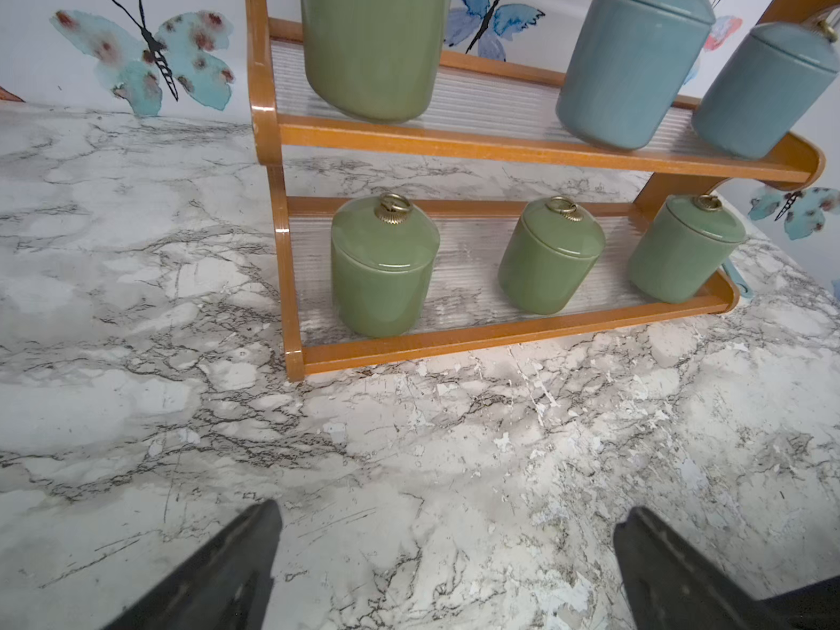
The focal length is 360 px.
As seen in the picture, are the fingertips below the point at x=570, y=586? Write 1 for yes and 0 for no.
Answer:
0
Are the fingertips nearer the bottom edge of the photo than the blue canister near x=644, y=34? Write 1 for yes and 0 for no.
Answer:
1
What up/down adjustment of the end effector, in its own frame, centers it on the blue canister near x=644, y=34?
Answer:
Up: 13.0 cm
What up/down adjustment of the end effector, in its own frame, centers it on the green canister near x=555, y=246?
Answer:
Up: 0.5 cm
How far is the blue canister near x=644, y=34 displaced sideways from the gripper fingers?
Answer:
Right: 11.5 cm
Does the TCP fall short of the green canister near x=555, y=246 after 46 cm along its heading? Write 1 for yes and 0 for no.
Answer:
0
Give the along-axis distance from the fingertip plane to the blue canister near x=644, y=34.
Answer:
19.1 cm
